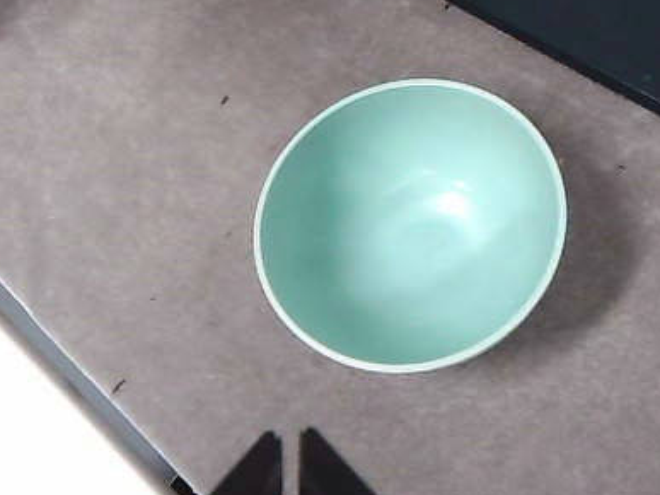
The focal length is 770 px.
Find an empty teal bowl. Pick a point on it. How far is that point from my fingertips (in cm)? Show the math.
Where the fingertips would meet: pixel (292, 455), depth ~ 12.3 cm
Empty teal bowl: pixel (413, 224), depth ~ 34.4 cm
Ahead = object depth - fingertip depth = 34.4 - 12.3 = 22.1 cm
Right of the fingertips ~ 5.6 cm
Down from the fingertips ~ -5.0 cm
Total distance = sqrt(ahead**2 + right**2 + down**2) = sqrt(22.1**2 + 5.6**2 + (-5.0)**2) = 23.3 cm
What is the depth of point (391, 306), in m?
0.34
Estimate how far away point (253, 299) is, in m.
0.36
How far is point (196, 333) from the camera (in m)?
0.37
